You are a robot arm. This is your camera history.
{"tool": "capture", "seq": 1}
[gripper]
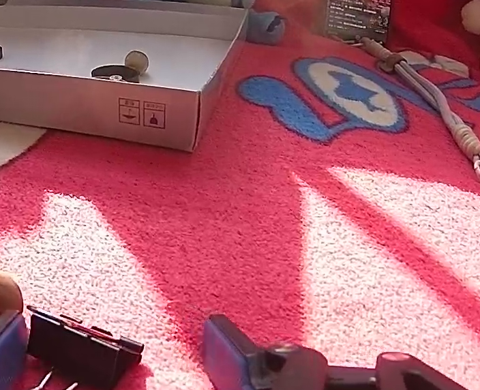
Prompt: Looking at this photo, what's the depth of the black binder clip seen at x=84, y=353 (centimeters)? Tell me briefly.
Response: Its depth is about 13.9 cm.

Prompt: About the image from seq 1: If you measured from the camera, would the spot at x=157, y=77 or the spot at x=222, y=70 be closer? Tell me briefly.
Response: That's the spot at x=222, y=70.

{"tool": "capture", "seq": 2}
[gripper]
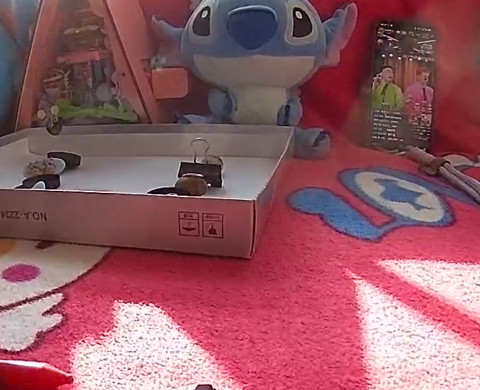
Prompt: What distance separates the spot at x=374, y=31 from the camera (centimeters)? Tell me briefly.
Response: The depth is 57.9 cm.

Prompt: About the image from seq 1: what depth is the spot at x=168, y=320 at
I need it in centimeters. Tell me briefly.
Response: About 17.3 cm from the camera.

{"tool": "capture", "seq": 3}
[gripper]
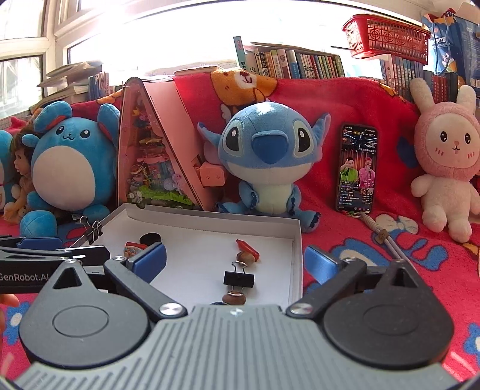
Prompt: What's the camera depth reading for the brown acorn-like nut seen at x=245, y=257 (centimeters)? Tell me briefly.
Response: Looks like 26.4 cm.

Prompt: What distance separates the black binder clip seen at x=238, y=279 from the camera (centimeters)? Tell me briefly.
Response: The camera is 22.9 cm from the black binder clip seen at x=238, y=279.

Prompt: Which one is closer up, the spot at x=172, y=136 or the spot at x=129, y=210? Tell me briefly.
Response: Going with the spot at x=172, y=136.

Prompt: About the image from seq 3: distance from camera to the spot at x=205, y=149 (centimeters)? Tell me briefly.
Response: Estimated at 37.7 cm.

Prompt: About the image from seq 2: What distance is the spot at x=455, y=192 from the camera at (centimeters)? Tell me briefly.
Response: Looks like 41.1 cm.

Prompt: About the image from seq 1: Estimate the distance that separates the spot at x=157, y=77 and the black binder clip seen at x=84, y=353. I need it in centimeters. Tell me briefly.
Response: It's about 26.0 cm.

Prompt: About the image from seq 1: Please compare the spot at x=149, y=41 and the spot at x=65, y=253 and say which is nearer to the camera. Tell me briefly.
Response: The spot at x=65, y=253 is closer.

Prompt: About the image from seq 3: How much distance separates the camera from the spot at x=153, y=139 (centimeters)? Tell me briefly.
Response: The spot at x=153, y=139 sits about 32.6 cm away.

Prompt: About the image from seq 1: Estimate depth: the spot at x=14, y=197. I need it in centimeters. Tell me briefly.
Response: The camera is 22.0 cm from the spot at x=14, y=197.

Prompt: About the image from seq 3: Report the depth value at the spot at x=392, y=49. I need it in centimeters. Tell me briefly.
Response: It's about 31.4 cm away.

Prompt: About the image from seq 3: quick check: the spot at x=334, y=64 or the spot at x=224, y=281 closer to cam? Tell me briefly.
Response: I'd say the spot at x=224, y=281.

